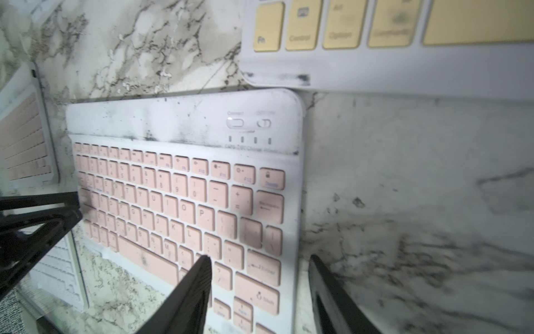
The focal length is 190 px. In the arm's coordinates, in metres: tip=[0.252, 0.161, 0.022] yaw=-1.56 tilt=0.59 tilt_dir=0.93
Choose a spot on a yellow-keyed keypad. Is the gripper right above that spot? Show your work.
Yellow-keyed keypad: pixel (343, 35)
Going straight down, the gripper lands at: (268, 260)
Gap right in the image ≈ 0.033 m
Gap up in the image ≈ 0.100 m
Image right, in the arm's axes = (cos(yaw), sin(yaw)) = (cos(-1.56), sin(-1.56)) = (0.011, -1.000)
Image up, in the arm's axes = (-sin(yaw), cos(yaw)) = (1.000, 0.011)
Move = gap right × image right + gap up × image up = 0.033 × (0.011, -1.000) + 0.100 × (1.000, 0.011) = (0.100, -0.032) m
Target = tip + move = (0.252, 0.161) + (0.100, -0.032) = (0.352, 0.129) m
Length of the move = √(0.100² + (-0.032)²) = 0.105 m
Lined up (within 0.02 m)? 0.105 ≥ 0.02, so no
